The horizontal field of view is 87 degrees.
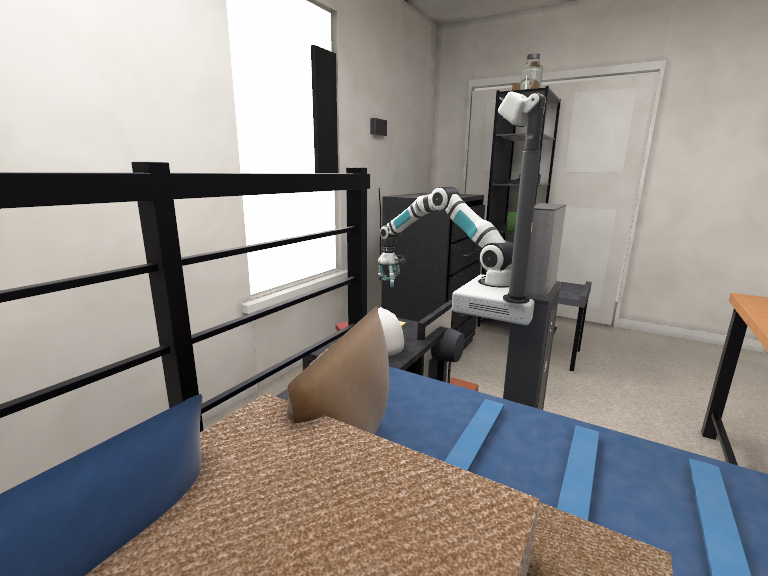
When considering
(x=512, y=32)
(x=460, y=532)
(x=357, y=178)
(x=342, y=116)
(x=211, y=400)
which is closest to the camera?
(x=460, y=532)

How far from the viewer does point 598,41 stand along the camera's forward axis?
3275 mm

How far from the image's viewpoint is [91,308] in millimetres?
1667

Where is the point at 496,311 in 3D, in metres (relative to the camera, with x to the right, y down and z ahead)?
(0.394, 0.082, 1.412)

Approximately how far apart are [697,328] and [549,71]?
2525 mm

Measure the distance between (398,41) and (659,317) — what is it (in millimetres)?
3245

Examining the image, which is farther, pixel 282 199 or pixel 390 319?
pixel 282 199

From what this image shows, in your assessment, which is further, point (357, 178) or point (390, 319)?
point (390, 319)

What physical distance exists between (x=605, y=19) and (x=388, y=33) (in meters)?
1.738

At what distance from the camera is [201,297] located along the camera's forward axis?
210.7 centimetres

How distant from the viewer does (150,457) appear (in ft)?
1.678

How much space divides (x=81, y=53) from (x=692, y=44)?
3845 millimetres

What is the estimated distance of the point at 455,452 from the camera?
101.8 cm

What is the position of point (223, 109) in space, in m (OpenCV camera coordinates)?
(-0.817, -0.909, 2.051)

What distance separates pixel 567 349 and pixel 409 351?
191.5 cm

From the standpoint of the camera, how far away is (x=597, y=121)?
11.013 ft

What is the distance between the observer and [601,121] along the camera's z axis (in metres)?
3.343

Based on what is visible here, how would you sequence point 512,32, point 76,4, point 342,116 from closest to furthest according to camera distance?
1. point 76,4
2. point 342,116
3. point 512,32

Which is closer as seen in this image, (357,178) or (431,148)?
(357,178)

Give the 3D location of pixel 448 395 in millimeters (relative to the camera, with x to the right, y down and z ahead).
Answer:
(210, 350, 1312)

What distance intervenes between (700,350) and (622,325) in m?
0.591

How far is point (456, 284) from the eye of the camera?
2702mm

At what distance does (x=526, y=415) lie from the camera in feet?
3.965
